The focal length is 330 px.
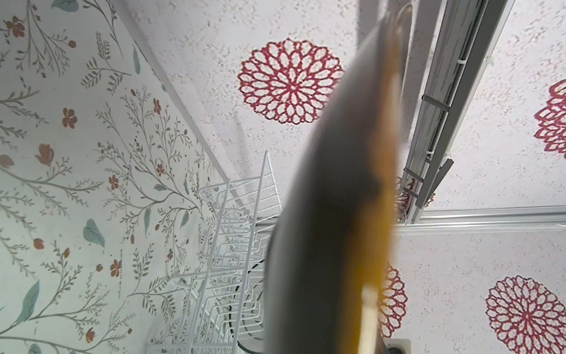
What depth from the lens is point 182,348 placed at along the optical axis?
0.464m

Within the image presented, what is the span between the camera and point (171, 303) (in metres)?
0.447

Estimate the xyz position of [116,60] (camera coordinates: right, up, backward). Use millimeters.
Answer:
(-176, 116, -364)

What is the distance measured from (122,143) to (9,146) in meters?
0.124

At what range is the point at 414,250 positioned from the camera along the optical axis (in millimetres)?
849

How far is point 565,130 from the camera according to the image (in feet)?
1.847

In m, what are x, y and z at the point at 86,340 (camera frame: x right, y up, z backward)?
(-0.173, -0.136, -0.301)

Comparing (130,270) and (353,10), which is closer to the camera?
(130,270)

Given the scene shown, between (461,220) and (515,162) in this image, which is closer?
(515,162)

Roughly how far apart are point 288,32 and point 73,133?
11.06 inches

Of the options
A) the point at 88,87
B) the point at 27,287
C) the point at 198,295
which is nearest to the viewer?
the point at 27,287

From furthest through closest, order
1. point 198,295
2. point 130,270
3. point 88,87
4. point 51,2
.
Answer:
point 198,295 → point 130,270 → point 88,87 → point 51,2

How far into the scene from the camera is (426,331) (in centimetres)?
75.6

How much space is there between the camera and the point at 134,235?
37.7 centimetres

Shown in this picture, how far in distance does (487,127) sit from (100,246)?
0.604 metres

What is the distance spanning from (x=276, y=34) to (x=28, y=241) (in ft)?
1.139

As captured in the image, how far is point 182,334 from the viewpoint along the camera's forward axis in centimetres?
46.8

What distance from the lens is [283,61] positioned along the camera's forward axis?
488 millimetres

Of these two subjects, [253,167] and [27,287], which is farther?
[253,167]

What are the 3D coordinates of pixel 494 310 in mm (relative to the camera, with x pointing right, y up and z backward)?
(494, -291, -751)

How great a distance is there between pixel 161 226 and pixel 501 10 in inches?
16.29

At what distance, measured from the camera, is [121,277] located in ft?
1.155

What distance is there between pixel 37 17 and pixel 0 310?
20.6 centimetres
